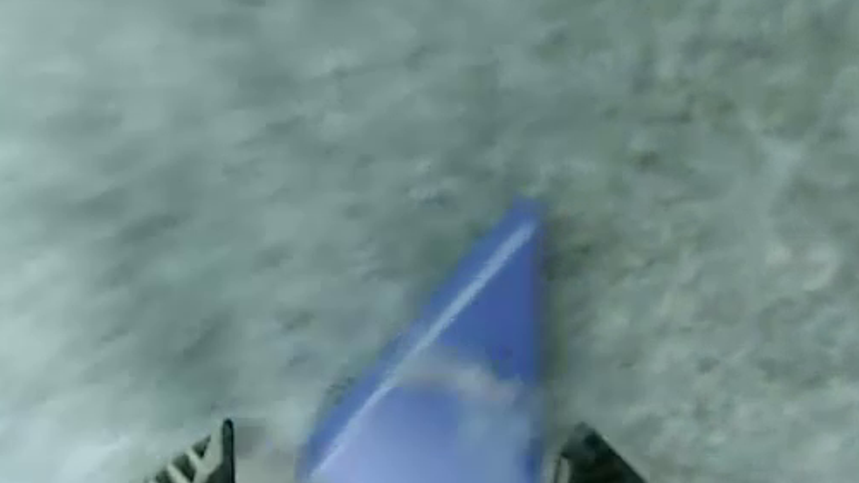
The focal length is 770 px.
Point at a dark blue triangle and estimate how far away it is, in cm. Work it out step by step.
Position in the image: (458, 449)
Edge pixels: (338, 397), (540, 401)
Size in pixels = sqrt((540 - 338)^2 + (401 - 397)^2) = 202 px
True size: about 3.2 cm
Depth = focal length * true size / size in pixels = 770 * 3.2 / 202 = 12.2 cm
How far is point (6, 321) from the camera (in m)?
0.116
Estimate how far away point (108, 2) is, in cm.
9.8
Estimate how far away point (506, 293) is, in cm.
11.3
